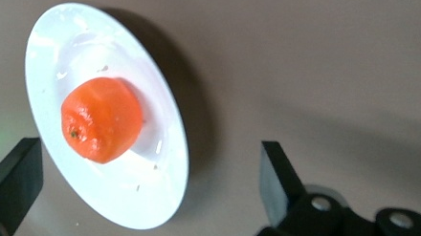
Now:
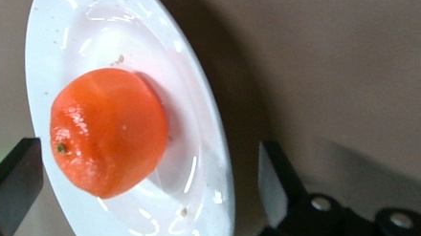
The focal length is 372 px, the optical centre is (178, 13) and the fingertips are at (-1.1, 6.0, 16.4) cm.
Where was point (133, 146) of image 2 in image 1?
[122, 130]
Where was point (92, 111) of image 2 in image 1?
[95, 110]
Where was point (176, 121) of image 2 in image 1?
[148, 110]
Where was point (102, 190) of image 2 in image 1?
[103, 158]
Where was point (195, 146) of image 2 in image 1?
[161, 126]
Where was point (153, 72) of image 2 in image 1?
[130, 78]
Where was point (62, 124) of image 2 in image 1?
[73, 119]
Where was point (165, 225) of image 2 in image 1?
[142, 177]
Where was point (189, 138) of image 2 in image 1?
[157, 120]
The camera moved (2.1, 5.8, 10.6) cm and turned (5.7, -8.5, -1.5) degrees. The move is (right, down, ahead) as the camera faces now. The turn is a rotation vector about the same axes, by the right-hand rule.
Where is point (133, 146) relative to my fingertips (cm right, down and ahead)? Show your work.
Same point in image 1: (122, 130)
Lens distortion: small
With the camera's turn undone = (122, 130) rotated by (-5.7, 8.5, 1.5) degrees = (173, 170)
Parallax in x = 173 − 133 = 40 px
Pixels from centre = 173 − 178 = -5 px
Depth = (focal length × move right − pixels from centre × move ahead) / parallax = (372 × 2.1 − (-5) × 10.6) / 40 = (781.2 − (-53)) / 40 = 834.2 / 40 = 20.9 cm
Right of the camera = (x − centre x) × depth / focal length = (133 − 178) × 20.9 / 372 = -2.5 cm
Down from the camera = (y − centre y) × depth / focal length = (146 − 13) × 20.9 / 372 = 7.5 cm
Offset = (right, down, depth) − fingertips = (-2.5, 7.5, 20.9) − (-1.1, 6.0, 16.4) = (-1.4, 1.5, 4.5) cm
Would closing now pinch that exact spot? no
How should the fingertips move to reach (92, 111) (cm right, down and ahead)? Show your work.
Same point in image 1: (95, 110)
Lens distortion: small
With the camera's turn undone = (95, 110) rotated by (-5.7, 8.5, 1.5) degrees = (147, 147)
Parallax in x = 147 − 92 = 55 px
Pixels from centre = 147 − 178 = -31 px
Depth = (focal length × move right − pixels from centre × move ahead) / parallax = (372 × 2.1 − (-31) × 10.6) / 55 = (781.2 − (-328.6)) / 55 = 1109.8 / 55 = 20.2 cm
Right of the camera = (x − centre x) × depth / focal length = (92 − 178) × 20.2 / 372 = -4.7 cm
Down from the camera = (y − centre y) × depth / focal length = (111 − 13) × 20.2 / 372 = 5.3 cm
Offset = (right, down, depth) − fingertips = (-4.7, 5.3, 20.2) − (-1.1, 6.0, 16.4) = (-3.6, -0.7, 3.8) cm
Would closing now pinch that exact spot? no
